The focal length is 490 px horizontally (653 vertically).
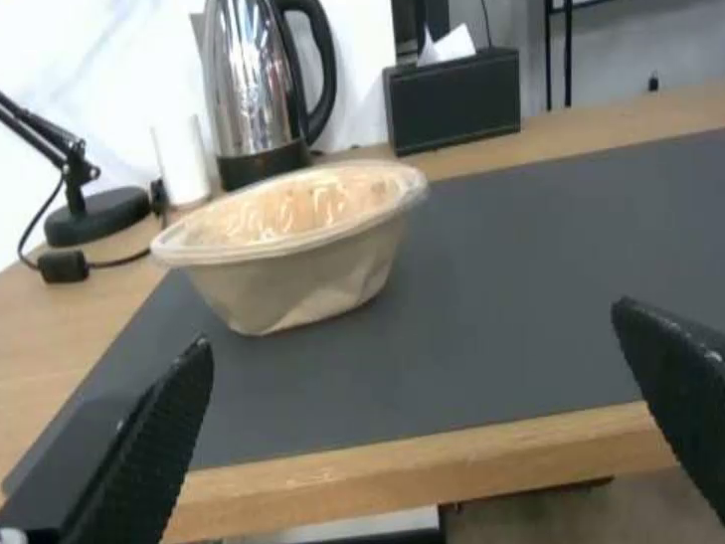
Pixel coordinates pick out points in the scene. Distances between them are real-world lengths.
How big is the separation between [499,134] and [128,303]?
0.542 m

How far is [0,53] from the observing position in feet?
2.780

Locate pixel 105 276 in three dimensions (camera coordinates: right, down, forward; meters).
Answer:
(-0.299, 0.005, 0.561)

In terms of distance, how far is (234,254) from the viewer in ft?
0.983

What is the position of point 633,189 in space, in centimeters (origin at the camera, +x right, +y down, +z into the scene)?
(26.7, -6.1, 46.8)

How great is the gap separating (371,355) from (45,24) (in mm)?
832

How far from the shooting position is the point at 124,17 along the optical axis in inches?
32.32

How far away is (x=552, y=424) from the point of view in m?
0.237

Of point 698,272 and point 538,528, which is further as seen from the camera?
point 538,528

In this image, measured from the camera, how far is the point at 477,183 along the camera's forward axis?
56.7 centimetres

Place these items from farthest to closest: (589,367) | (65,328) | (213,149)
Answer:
(213,149) > (65,328) > (589,367)

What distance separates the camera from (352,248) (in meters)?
0.328

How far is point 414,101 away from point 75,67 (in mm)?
600

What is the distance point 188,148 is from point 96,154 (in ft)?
0.978

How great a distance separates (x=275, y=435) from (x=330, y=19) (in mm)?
659

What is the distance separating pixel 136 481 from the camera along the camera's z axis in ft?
0.285

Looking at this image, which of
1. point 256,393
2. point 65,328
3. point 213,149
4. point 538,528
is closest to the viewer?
point 256,393

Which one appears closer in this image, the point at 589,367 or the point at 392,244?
the point at 589,367

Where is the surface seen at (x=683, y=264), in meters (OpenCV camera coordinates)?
(0.231, -0.004, 0.339)

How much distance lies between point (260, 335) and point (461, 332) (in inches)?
6.09

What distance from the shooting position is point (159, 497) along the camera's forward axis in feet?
0.310

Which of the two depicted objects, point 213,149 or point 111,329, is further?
point 213,149

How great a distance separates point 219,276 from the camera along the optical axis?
1.048 feet
